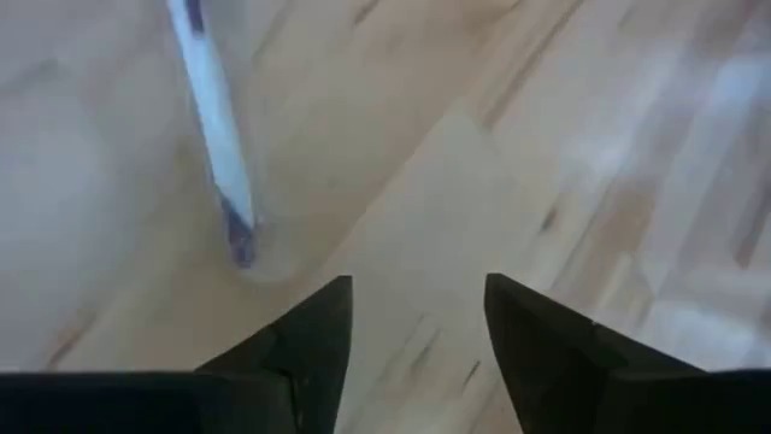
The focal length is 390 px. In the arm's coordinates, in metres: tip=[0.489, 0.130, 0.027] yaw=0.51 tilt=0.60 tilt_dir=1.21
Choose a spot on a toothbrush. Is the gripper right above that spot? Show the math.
Toothbrush: pixel (216, 133)
Where the gripper would land: (370, 275)
Error right in the picture ≈ -0.052 m
Error up in the picture ≈ 0.045 m
Picture right, in the arm's axes = (cos(yaw), sin(yaw)) = (cos(0.51), sin(0.51)) = (0.873, 0.488)
Picture up, in the arm's axes = (-sin(yaw), cos(yaw)) = (-0.488, 0.873)
Move = error right × picture right + error up × picture up = -0.052 × (0.873, 0.488) + 0.045 × (-0.488, 0.873) = (-0.067, 0.014) m
New position = tip + move = (0.489, 0.130) + (-0.067, 0.014) = (0.422, 0.144) m
Length of the move = √((-0.067)² + 0.014²) = 0.068 m
Lined up (within 0.02 m)? 0.068 ≥ 0.02, so no
